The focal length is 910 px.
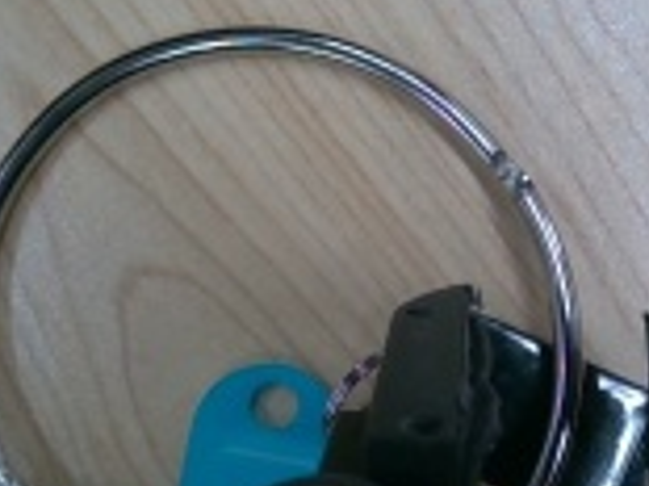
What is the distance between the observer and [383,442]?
0.243ft

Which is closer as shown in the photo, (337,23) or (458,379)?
(458,379)

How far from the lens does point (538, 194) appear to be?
127mm

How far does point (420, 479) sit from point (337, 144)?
0.227 feet

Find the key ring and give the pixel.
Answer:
(253, 257)

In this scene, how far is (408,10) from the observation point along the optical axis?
13.3cm

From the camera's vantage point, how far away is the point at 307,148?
5.27 inches

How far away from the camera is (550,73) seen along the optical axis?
0.130 metres

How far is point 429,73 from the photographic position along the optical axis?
0.132 metres

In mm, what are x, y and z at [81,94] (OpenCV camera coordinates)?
(-33, -20, 137)

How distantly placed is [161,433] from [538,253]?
0.060 m

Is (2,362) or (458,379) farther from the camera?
(2,362)

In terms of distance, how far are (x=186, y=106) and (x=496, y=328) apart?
0.178ft

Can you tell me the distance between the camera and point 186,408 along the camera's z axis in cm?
13.5

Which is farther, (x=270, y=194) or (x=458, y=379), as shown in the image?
(x=270, y=194)

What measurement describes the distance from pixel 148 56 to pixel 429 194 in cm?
4.4

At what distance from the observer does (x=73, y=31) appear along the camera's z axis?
139mm

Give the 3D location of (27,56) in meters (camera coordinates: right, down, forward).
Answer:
(-0.041, -0.026, 0.140)
